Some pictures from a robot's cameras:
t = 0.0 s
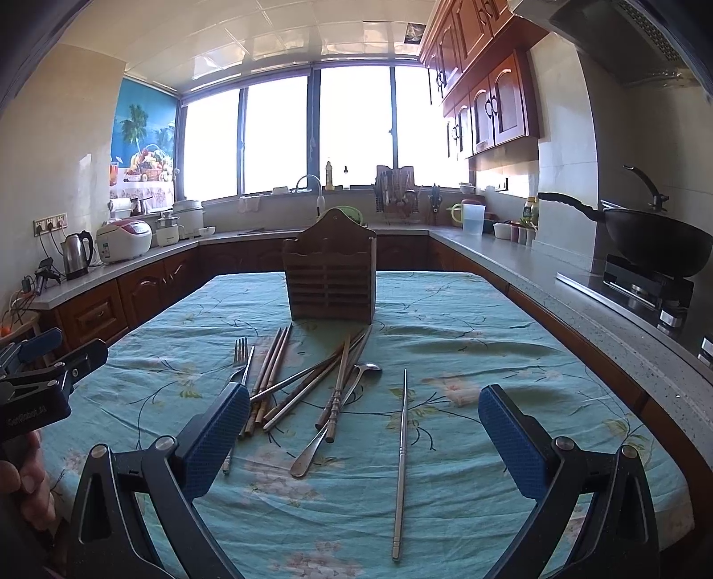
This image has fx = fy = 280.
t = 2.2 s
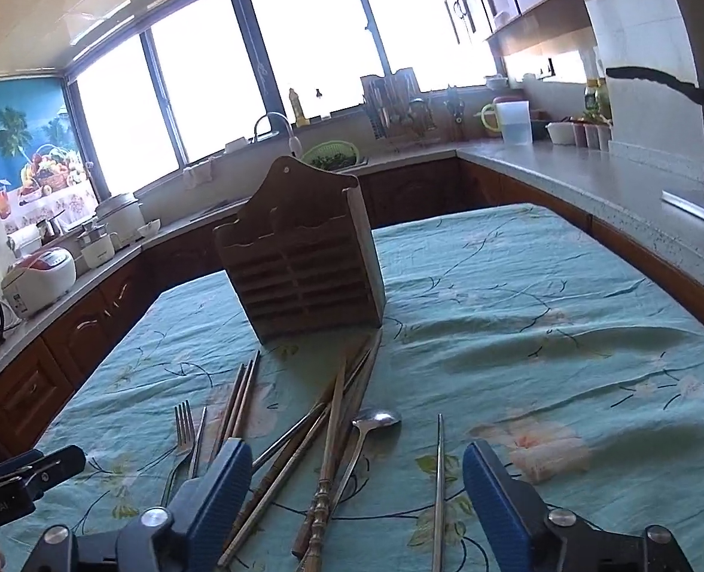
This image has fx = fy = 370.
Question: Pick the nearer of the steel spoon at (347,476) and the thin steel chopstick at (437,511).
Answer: the thin steel chopstick

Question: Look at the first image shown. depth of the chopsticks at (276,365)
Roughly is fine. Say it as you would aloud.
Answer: thirty-two centimetres

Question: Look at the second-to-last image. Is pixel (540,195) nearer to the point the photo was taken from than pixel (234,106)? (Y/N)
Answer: Y

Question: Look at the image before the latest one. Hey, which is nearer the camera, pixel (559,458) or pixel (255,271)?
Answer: pixel (559,458)

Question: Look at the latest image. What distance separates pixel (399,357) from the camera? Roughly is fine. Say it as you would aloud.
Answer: thirty-one centimetres

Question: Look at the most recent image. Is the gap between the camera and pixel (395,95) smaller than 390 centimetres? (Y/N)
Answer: Y

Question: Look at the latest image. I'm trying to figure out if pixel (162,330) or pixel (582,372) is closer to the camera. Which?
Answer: pixel (582,372)

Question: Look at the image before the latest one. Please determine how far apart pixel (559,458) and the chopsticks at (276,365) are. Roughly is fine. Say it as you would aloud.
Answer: thirty-one centimetres

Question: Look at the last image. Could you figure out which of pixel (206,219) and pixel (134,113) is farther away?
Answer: pixel (134,113)

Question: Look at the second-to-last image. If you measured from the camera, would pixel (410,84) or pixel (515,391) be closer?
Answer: pixel (515,391)

